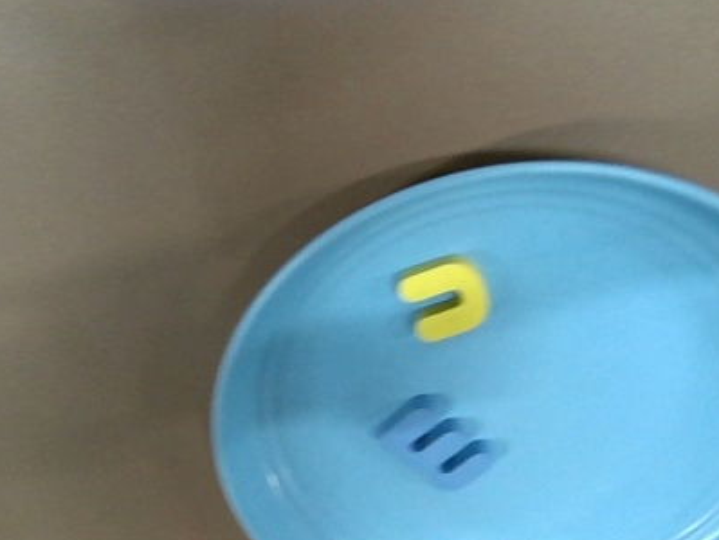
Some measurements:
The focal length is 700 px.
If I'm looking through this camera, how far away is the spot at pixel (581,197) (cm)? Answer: 19.5 cm
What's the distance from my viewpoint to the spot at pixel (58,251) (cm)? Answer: 22.5 cm
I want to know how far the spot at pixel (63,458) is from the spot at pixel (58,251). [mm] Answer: 92 mm
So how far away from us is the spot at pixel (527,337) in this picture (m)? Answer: 0.222 m
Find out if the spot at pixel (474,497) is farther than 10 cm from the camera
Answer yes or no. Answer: yes
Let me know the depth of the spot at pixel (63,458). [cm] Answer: 26.6 cm
